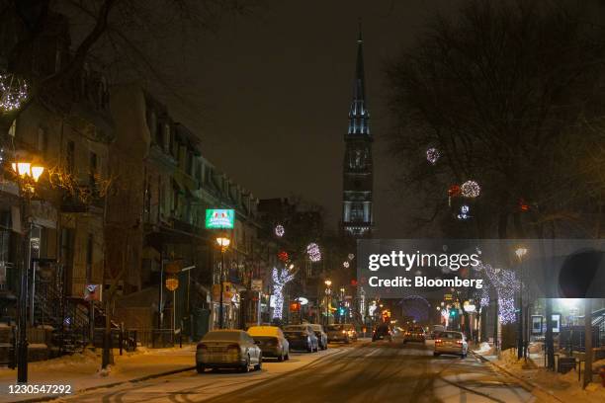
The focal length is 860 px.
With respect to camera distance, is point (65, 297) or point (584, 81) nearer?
point (584, 81)

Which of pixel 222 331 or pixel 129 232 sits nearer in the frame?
pixel 222 331

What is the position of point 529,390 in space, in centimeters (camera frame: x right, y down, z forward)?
(690, 576, 2611)

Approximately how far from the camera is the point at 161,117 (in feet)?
175

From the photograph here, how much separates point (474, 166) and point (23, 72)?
2451 centimetres

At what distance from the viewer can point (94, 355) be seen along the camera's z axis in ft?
108

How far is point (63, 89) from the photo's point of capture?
3000 centimetres

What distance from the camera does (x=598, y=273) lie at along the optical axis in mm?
21875

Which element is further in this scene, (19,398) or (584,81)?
(584,81)

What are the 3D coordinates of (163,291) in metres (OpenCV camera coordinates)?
(-7.90, 5.14, 48.81)

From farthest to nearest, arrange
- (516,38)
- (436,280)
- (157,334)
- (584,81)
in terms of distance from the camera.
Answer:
(436,280) → (157,334) → (516,38) → (584,81)

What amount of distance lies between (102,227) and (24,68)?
25436mm

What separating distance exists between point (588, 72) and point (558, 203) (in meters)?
5.18

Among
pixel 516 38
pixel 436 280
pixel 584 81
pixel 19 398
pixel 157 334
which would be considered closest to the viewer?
pixel 19 398

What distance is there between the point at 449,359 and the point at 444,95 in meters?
15.8

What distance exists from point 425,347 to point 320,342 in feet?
54.2

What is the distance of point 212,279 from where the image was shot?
2330 inches

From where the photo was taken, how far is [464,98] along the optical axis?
38438mm

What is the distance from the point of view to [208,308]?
2260 inches

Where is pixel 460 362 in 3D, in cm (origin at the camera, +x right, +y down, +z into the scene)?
(808, 823, 4397)

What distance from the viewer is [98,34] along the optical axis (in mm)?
18297

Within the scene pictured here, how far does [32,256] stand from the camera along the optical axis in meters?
33.5

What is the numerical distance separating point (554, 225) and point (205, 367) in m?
14.4
